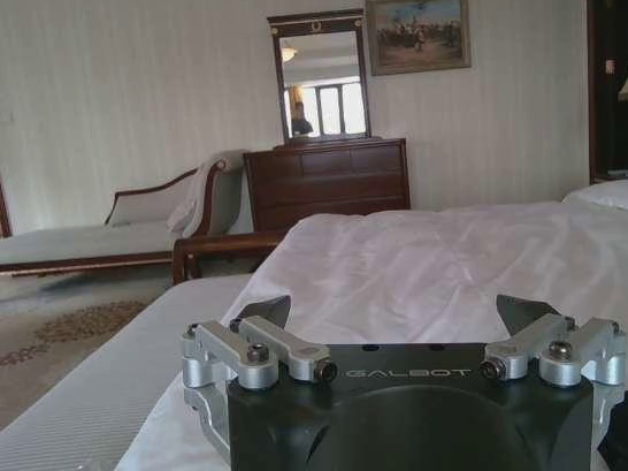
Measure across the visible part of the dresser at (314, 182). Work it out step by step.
True size ≈ 114.6 cm
Opposite edges: (249, 192), (406, 169)
Apparent size = √((406 − 249)² + (192 − 169)²) = 159 px
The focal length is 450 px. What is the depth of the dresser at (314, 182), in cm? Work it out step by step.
Depth = focal length × true size ÷ apparent size = 450 × 114.6 ÷ 159 = 324.3 cm
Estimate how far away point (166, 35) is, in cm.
354.5
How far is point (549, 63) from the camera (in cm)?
366.2
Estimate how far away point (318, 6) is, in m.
3.548
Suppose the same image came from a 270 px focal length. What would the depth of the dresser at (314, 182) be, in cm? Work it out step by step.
Depth = focal length × true size ÷ apparent size = 270 × 114.6 ÷ 159 = 194.6 cm
